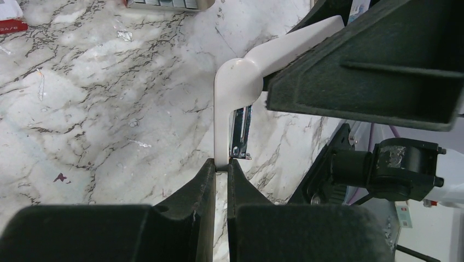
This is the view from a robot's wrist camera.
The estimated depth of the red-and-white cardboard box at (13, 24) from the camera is 13 centimeters.
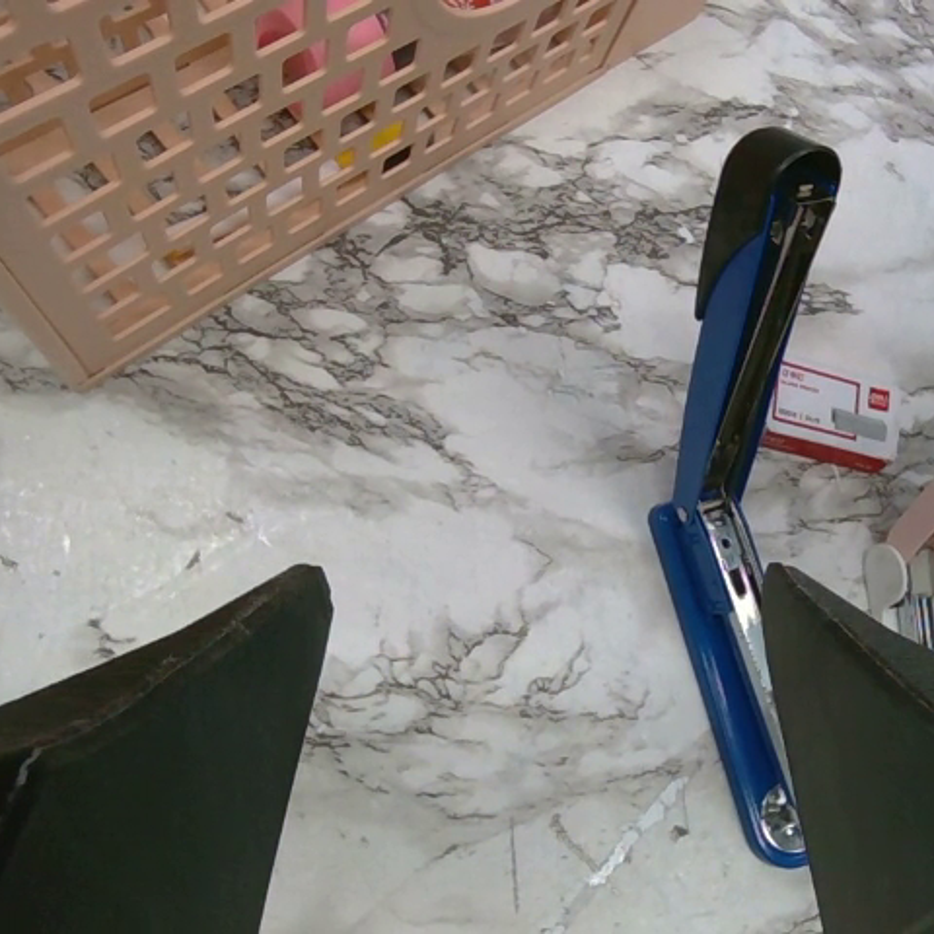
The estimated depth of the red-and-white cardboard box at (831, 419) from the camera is 36 centimeters.
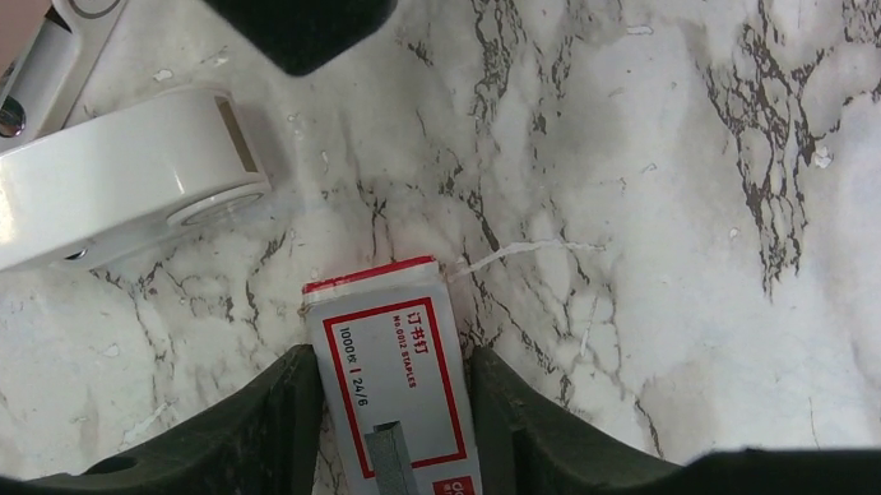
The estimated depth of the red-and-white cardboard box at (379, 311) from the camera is 14 centimeters.
